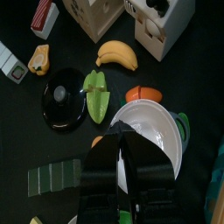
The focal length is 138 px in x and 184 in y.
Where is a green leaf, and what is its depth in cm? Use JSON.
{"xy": [96, 94], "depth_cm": 26.0}
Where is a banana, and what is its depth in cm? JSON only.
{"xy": [116, 54], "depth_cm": 29.6}
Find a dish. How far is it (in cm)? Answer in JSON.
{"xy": [153, 131], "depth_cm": 24.8}
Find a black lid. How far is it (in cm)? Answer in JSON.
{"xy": [62, 98], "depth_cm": 28.1}
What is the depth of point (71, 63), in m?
0.334
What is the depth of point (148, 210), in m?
0.066
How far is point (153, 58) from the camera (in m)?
0.308
